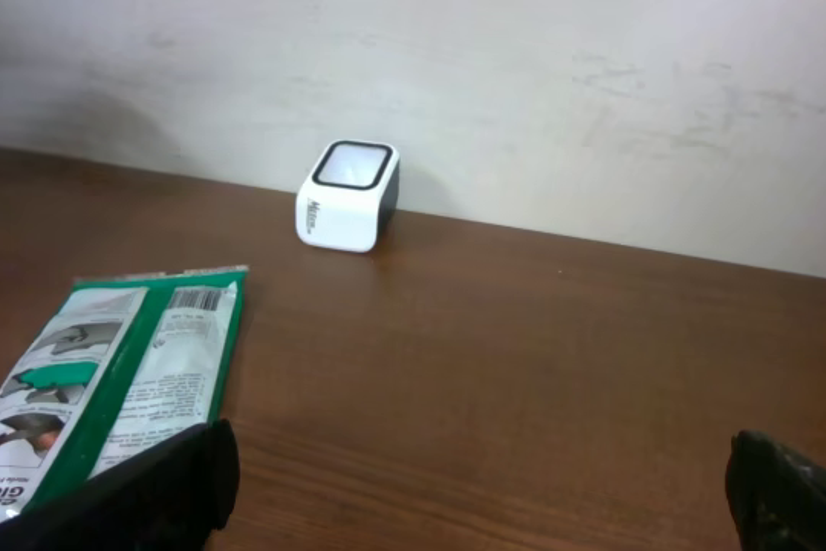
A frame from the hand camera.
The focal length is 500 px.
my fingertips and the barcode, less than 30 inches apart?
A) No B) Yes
B)
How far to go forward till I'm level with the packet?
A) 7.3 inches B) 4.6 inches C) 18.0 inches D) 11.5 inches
A)
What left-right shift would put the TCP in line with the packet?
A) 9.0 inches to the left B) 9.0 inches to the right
A)
